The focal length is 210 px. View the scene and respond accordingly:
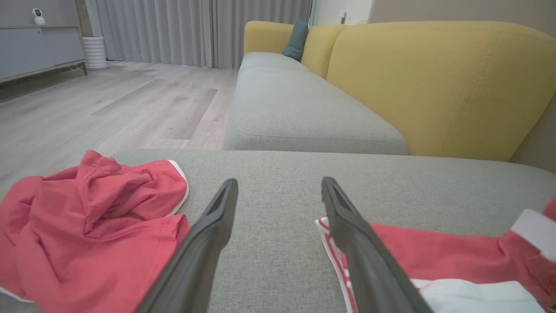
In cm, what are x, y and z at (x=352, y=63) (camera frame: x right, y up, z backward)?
(40.6, 50.5, -116.7)

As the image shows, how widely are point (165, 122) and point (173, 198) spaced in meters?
1.347

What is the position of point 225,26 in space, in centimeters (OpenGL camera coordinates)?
(-78.3, 194.7, -323.7)

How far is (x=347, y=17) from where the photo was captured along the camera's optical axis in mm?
1996

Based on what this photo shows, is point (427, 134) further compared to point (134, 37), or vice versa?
point (134, 37)

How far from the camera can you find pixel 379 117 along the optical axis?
0.776 m

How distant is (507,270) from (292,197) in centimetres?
22.8

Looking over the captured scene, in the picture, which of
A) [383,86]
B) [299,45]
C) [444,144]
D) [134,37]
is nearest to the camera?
[444,144]

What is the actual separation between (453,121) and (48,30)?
2981 mm

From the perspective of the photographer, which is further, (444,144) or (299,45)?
(299,45)

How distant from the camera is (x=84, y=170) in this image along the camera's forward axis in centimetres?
21.6

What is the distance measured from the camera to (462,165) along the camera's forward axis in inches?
17.41

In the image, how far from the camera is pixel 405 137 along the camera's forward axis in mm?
729

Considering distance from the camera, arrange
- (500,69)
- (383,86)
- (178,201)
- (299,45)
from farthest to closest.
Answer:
1. (299,45)
2. (383,86)
3. (500,69)
4. (178,201)

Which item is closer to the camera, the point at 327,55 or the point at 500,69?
the point at 500,69

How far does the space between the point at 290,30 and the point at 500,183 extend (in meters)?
2.593

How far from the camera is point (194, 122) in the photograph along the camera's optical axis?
1.446 metres

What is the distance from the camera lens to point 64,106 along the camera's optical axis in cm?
149.4

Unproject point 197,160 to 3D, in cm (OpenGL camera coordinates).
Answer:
(-14.0, -0.8, -36.9)

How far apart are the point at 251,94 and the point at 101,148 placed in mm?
848

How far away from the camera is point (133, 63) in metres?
3.173

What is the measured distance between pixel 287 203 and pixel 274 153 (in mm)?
167

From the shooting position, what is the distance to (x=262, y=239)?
0.747 ft
